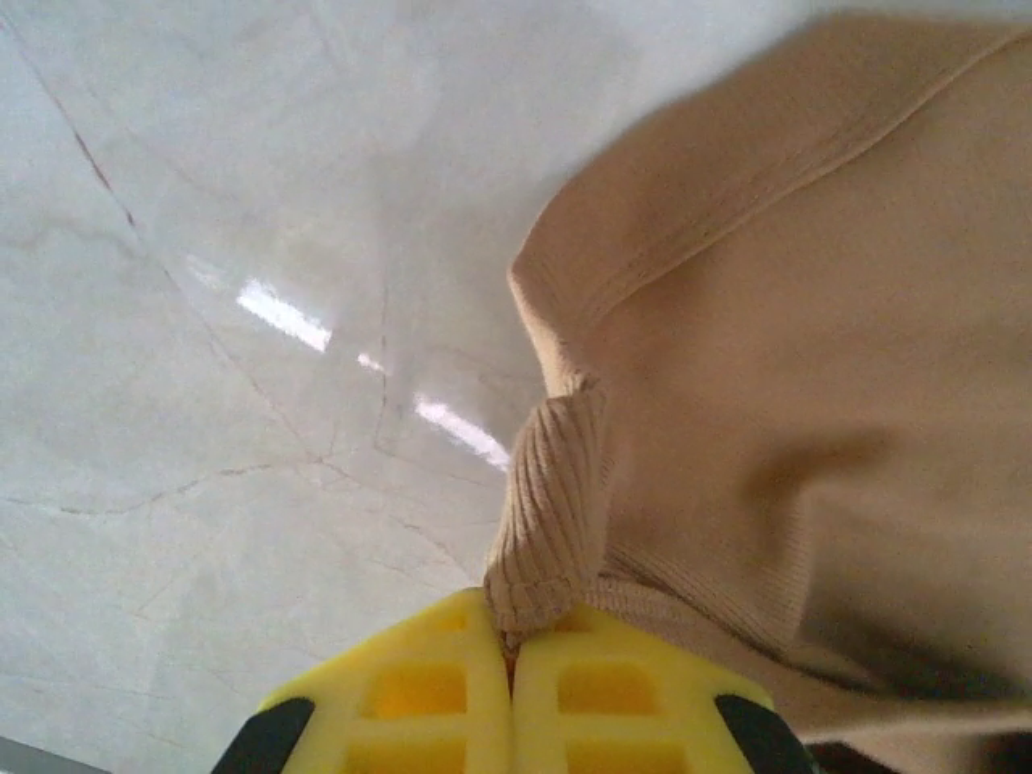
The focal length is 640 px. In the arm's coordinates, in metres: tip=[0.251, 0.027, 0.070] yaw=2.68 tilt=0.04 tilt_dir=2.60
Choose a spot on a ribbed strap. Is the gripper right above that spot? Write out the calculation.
Ribbed strap: at (549, 484)
Spot straight below the gripper: (498, 434)
Offset right in the image ≈ 0.005 m
Offset up in the image ≈ 0.023 m (measured parallel to the ground, though from here the point appears below the landing spot)
Image right, in the arm's axes = (cos(yaw), sin(yaw)) = (cos(2.68), sin(2.68)) = (-0.895, 0.445)
Image up, in the arm's axes = (-sin(yaw), cos(yaw)) = (-0.445, -0.895)
Move = offset right * image right + offset up * image up = 0.005 * (-0.895, 0.445) + 0.023 * (-0.445, -0.895) = (-0.015, -0.018) m
Goal = tip + move = (0.251, 0.027) + (-0.015, -0.018) = (0.236, 0.009) m
Length of the move = sqrt((-0.015)^2 + (-0.018)^2) = 0.023 m
Lined up (within 0.02 m)? 0.023 >= 0.02, so no
